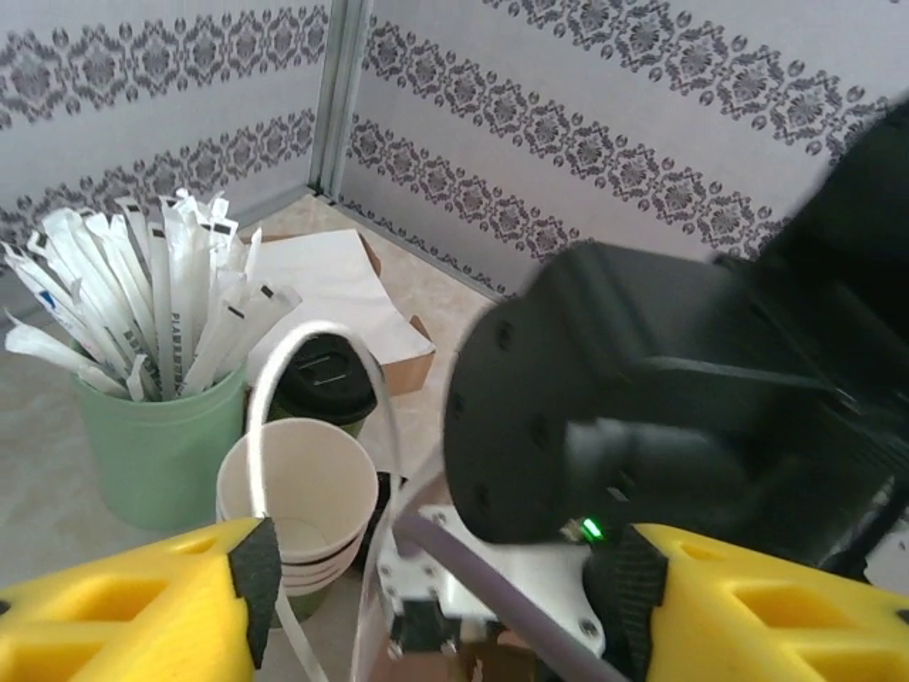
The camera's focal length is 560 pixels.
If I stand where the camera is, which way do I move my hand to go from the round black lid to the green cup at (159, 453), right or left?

Left

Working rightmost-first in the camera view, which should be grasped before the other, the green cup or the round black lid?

The round black lid

